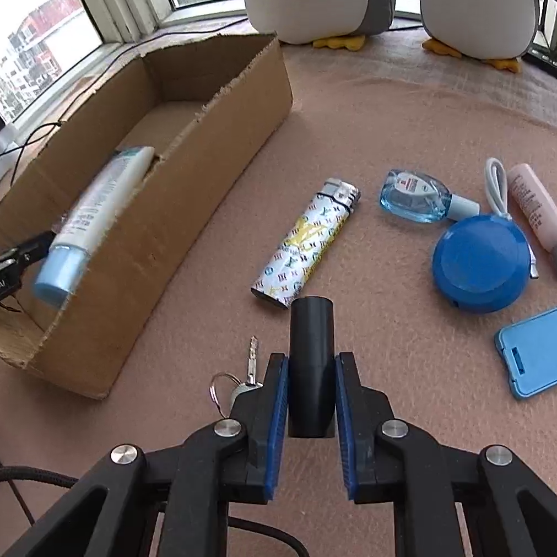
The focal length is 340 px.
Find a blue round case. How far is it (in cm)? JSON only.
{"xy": [480, 262], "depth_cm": 14.2}
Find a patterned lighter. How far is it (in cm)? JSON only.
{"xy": [307, 245], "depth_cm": 17.4}
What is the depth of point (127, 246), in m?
0.14
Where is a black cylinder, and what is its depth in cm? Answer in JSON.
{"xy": [311, 339], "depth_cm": 11.9}
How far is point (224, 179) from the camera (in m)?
0.20
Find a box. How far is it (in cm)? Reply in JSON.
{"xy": [177, 201], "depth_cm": 16.7}
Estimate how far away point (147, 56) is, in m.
0.25
